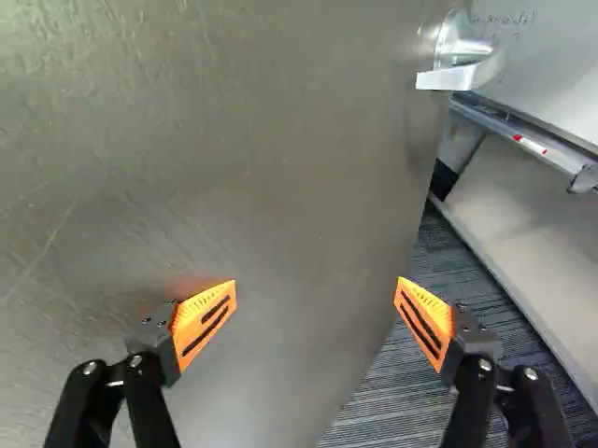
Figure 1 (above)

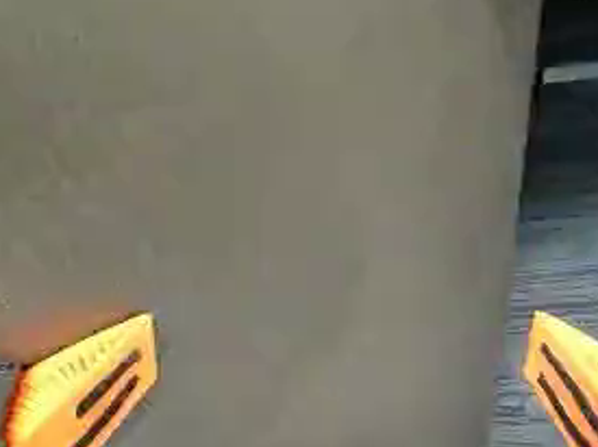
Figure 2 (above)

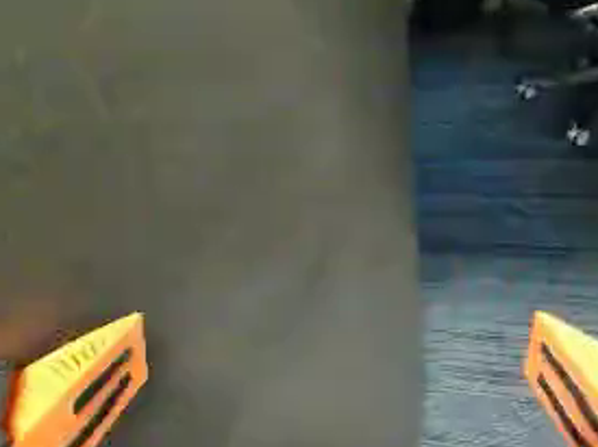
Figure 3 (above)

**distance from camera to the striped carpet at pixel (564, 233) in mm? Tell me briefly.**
Roughly 1405 millimeters from the viewpoint.

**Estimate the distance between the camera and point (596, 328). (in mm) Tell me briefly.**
About 1166 millimeters from the camera.

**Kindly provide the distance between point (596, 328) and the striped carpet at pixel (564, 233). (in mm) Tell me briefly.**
Close to 326 millimeters.

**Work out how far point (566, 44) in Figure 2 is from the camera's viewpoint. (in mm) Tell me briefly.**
1981 millimeters from the camera.

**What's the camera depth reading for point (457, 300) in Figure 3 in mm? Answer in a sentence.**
It's roughly 1304 millimeters from the lens.

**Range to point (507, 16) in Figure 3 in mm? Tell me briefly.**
Depth: 2629 millimeters.

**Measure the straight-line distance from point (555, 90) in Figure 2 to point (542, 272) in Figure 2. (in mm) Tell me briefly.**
Around 839 millimeters.

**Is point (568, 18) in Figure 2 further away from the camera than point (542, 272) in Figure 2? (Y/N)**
Y

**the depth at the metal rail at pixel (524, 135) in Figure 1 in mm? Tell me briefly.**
708 millimeters.

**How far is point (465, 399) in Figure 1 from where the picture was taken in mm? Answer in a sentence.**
I'd estimate 89 millimeters.

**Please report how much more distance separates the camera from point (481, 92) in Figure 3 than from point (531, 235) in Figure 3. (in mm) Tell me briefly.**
Estimated 655 millimeters.

